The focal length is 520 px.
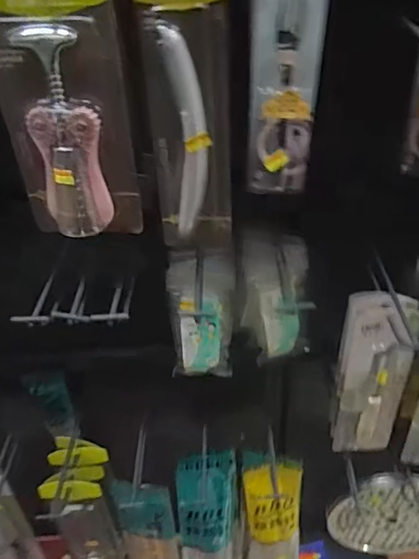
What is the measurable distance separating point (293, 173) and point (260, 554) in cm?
78.9

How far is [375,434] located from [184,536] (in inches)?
14.61

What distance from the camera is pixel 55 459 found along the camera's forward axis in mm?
828

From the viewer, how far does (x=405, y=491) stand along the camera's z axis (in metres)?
0.806

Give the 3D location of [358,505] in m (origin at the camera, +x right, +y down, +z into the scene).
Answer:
(0.244, 0.369, 0.823)

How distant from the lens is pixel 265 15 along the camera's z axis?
0.434m

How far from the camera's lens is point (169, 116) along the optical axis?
1.532 ft

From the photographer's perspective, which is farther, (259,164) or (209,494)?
(209,494)

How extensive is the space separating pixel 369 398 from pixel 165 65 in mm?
512

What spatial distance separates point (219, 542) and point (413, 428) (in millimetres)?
394

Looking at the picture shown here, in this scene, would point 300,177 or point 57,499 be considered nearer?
point 300,177

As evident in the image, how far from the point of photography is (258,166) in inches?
20.03

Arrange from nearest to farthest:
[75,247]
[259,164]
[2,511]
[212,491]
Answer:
1. [259,164]
2. [75,247]
3. [212,491]
4. [2,511]

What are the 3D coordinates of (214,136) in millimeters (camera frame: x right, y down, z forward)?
(5, -126, 474)

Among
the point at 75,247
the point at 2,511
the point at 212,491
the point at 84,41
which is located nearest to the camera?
the point at 84,41

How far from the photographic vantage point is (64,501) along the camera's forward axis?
753 millimetres

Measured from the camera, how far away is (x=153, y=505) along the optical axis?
79.7cm

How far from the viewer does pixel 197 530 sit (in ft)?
2.805

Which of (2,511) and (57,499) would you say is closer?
(57,499)

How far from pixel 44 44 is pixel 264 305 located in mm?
398

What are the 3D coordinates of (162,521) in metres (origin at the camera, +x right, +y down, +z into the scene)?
(-0.076, 0.397, 0.830)

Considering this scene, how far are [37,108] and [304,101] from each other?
229 mm

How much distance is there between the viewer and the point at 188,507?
83.7 cm
